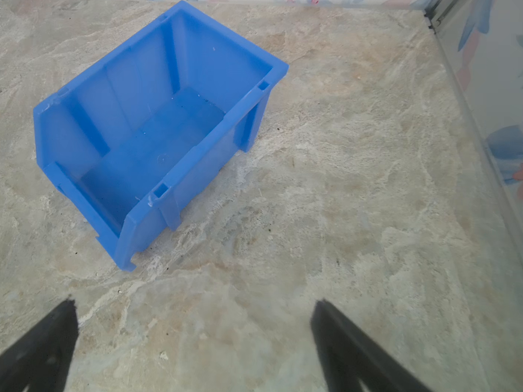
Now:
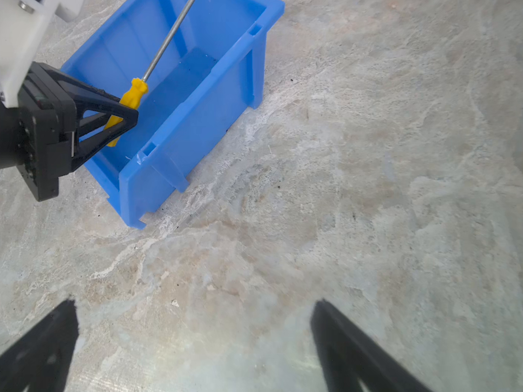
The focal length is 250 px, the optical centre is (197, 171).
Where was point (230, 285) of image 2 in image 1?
[223, 333]
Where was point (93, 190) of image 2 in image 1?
[71, 224]
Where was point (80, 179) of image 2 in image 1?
[55, 210]
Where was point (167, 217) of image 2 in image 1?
[156, 257]
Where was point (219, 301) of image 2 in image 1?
[212, 351]
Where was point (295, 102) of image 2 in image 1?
[282, 149]
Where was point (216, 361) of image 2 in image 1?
out of view
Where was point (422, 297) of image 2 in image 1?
[399, 340]
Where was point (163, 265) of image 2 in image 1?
[151, 312]
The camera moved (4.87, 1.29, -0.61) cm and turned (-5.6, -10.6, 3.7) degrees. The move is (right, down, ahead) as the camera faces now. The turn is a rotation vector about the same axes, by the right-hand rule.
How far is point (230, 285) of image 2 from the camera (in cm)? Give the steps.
Same point in image 1: (223, 333)
Lens distortion: small, but non-square pixels can throw off triangulation
Depth ≈ 26.4 cm
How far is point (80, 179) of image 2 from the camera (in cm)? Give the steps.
Same point in image 1: (55, 210)
Lens distortion: small
With the camera's turn undone = (55, 210) rotated by (5.6, 10.6, -3.7) degrees = (114, 190)
Disparity in x = 114 − 80 = 34 px
Pixels from centre = 114 − 197 = -83 px
Depth = (focal length × move right − pixels from centre × move ahead) ÷ disparity = (250 × 4.87 − (-83) × (-0.61)) ÷ 34 = (1217.5 − 50.63) ÷ 34 = 1166.87 ÷ 34 = 34.3 cm
